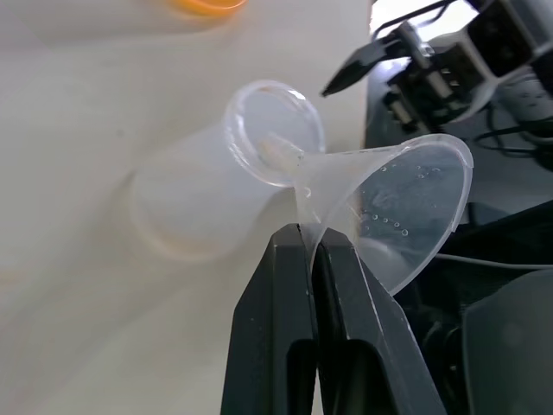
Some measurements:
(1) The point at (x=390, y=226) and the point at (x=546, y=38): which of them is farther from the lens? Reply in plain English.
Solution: The more distant is the point at (x=546, y=38).
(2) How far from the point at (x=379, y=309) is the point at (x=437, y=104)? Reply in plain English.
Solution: Roughly 21.3 centimetres in a straight line.
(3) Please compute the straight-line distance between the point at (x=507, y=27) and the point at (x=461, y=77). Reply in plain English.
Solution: 3.5 centimetres
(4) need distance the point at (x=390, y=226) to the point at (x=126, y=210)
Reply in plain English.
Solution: Approximately 16.8 centimetres.
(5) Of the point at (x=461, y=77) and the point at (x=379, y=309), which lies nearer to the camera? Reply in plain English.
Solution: The point at (x=379, y=309) is closer to the camera.
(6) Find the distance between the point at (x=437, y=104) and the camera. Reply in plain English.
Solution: 23.2 centimetres, roughly.
